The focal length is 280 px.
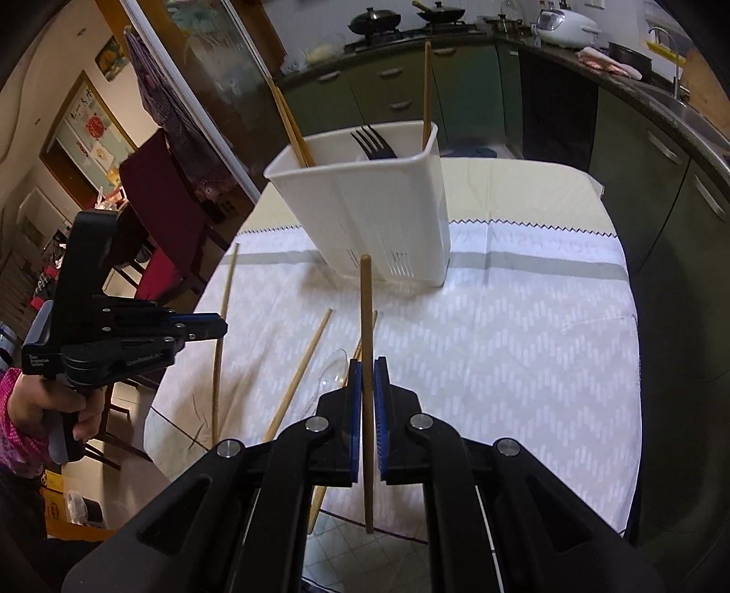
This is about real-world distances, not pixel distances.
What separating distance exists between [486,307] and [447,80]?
1595 millimetres

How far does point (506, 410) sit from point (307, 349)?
0.689 ft

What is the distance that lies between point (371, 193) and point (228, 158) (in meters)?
0.999

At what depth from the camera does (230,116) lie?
92.6 centimetres

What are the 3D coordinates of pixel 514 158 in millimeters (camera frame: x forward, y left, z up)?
(1433, -974, 921)

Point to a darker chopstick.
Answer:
[366,310]

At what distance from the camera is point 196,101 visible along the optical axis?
0.682 m

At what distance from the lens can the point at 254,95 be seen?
1.093 meters

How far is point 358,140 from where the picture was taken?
0.220 m

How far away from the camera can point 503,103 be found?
1232 millimetres

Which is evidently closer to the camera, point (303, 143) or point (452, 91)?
point (303, 143)

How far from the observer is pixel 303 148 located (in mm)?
240

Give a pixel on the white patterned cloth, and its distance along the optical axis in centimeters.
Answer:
(524,329), 23.4 centimeters

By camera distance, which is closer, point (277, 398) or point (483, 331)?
point (483, 331)

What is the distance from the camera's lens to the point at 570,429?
0.563ft

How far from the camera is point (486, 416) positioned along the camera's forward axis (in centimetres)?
20.7

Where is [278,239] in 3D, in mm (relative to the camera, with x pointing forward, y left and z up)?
(427, 133, 100)

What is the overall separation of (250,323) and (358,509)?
0.260 meters

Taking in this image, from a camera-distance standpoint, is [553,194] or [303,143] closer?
[303,143]

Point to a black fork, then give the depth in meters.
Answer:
(375, 143), 0.218 meters
